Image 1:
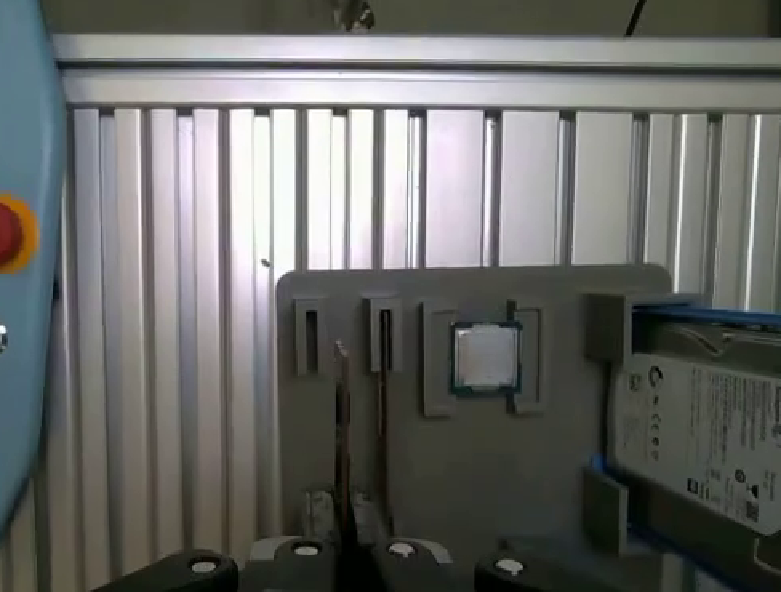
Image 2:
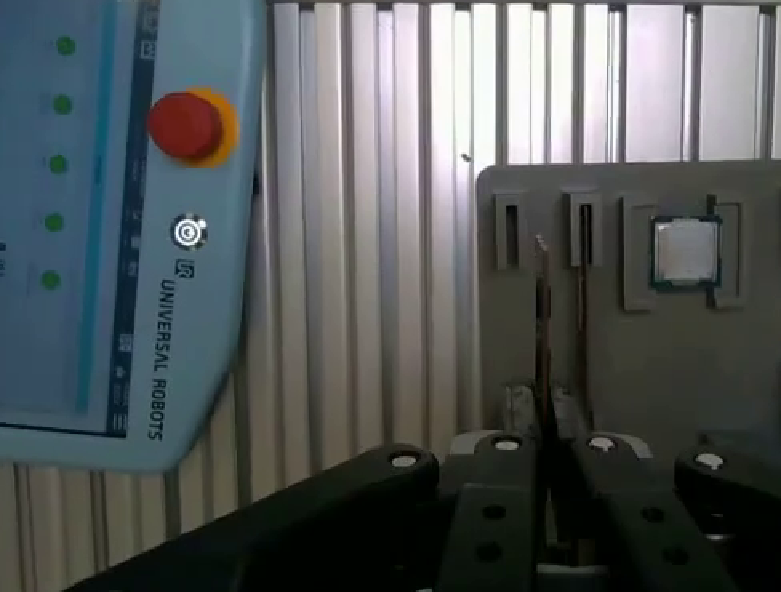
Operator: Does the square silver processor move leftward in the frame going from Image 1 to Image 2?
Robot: no
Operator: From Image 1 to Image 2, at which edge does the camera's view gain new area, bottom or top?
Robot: bottom
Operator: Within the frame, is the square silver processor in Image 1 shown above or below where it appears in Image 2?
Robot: below
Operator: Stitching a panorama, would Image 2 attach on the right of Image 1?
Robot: no
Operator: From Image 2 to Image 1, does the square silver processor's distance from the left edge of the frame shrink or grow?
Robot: shrink
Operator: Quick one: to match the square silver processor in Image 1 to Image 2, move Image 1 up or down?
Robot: up
